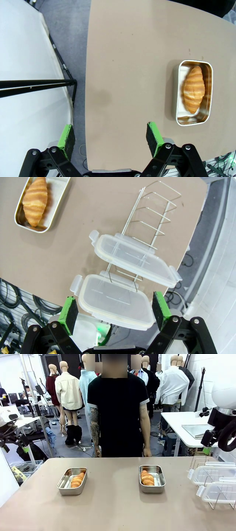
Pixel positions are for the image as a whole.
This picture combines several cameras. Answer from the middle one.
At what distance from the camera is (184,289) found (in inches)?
60.38

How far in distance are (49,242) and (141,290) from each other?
322 millimetres

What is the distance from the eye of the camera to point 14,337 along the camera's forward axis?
1.833 ft

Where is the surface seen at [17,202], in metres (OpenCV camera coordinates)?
(-0.335, -0.214, 0.309)

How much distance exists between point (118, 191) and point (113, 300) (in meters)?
0.302

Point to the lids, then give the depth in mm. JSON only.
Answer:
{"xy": [134, 260], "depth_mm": 273}

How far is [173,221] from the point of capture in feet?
1.249

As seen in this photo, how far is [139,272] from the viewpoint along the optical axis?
0.250 m

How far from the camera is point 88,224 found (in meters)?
0.355

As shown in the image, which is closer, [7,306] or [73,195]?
[73,195]

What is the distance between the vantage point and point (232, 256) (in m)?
1.053

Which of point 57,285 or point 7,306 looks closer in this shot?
point 57,285

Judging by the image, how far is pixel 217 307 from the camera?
1.097m

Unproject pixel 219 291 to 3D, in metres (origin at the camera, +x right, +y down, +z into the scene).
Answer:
(1.065, 0.249, 1.131)

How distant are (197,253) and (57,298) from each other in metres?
1.572

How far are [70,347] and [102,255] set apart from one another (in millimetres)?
184

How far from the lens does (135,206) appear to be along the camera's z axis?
35.6cm

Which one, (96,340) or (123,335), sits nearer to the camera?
(96,340)
